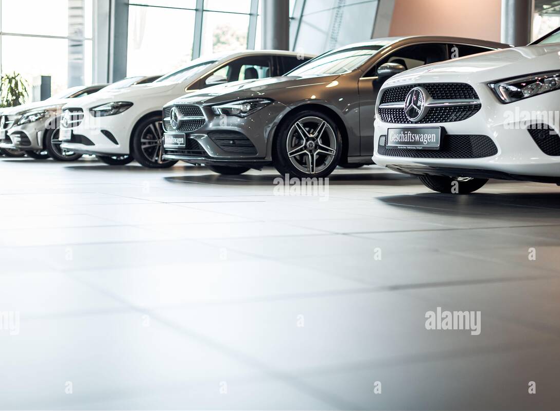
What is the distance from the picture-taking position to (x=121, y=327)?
8.21 feet

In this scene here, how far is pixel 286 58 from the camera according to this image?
36.6 ft

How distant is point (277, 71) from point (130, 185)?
3.68 meters

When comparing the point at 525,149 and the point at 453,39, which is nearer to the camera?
the point at 525,149

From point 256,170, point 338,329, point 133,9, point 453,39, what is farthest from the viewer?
point 133,9

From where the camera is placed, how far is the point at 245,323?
256 cm

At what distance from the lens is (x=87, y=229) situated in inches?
181

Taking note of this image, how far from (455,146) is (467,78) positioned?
47cm

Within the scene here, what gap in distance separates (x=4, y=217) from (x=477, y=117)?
3091 millimetres

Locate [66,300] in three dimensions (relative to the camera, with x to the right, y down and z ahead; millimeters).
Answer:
(-700, 313, 2828)

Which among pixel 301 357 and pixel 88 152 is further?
pixel 88 152

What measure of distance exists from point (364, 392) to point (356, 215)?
11.4 feet

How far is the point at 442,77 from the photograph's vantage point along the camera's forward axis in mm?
6043

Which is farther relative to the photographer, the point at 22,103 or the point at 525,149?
the point at 22,103

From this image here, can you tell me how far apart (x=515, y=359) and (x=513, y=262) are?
4.83 ft

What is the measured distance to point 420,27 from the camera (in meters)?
23.2

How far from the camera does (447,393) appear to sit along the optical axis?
196 cm

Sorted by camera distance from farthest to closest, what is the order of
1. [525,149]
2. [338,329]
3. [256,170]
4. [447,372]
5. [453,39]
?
[256,170], [453,39], [525,149], [338,329], [447,372]

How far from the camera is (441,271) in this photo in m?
3.42

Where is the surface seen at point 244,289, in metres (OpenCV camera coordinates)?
(-0.13, 0.30, 3.02)

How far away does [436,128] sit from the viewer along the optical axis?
601 centimetres

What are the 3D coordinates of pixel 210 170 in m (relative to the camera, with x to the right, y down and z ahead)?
(-0.89, -0.46, 11.14)

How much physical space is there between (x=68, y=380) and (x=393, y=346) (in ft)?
2.85
